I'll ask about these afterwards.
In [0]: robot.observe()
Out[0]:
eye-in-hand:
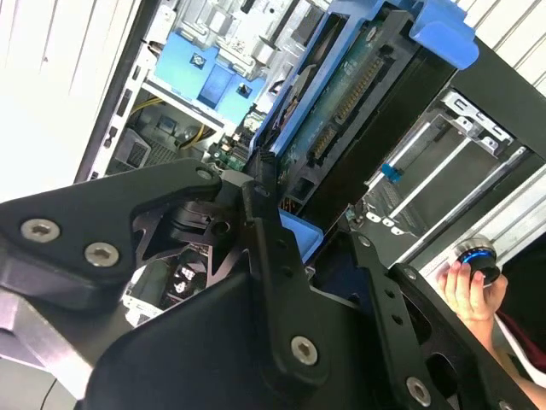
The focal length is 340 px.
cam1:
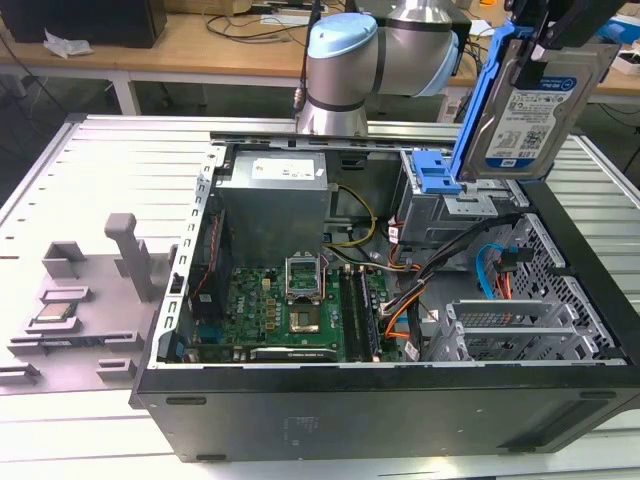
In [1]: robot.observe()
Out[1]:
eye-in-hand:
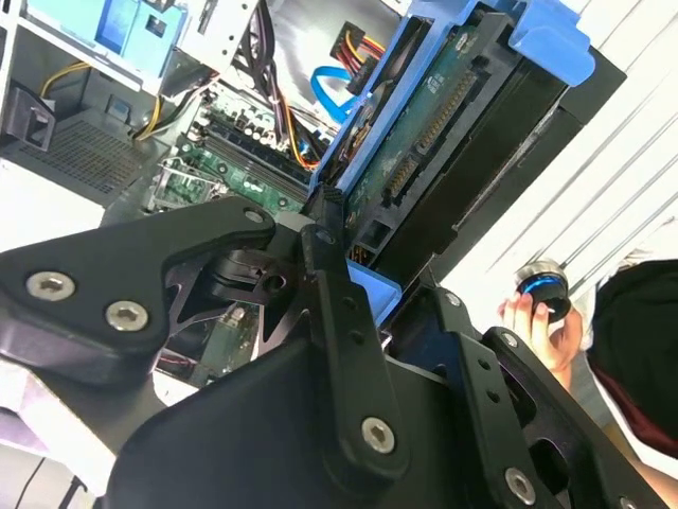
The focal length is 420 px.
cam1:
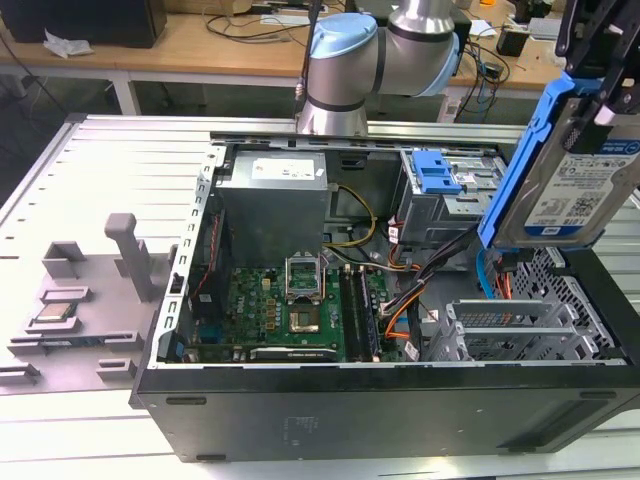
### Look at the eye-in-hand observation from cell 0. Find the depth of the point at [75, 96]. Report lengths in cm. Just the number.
45.7

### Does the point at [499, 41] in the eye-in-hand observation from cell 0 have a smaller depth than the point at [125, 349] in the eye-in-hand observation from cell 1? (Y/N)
N

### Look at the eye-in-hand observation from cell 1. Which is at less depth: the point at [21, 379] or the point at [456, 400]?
point at [21, 379]

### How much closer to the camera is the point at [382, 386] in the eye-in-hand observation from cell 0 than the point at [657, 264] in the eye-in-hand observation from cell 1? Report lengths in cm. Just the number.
69.7

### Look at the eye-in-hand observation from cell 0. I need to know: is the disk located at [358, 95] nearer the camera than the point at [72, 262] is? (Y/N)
N

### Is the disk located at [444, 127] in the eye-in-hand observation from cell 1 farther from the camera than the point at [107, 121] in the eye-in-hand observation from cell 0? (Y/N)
N

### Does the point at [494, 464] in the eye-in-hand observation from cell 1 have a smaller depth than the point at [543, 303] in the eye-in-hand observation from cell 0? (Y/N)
Y

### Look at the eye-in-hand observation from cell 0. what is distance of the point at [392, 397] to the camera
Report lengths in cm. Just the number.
6.6

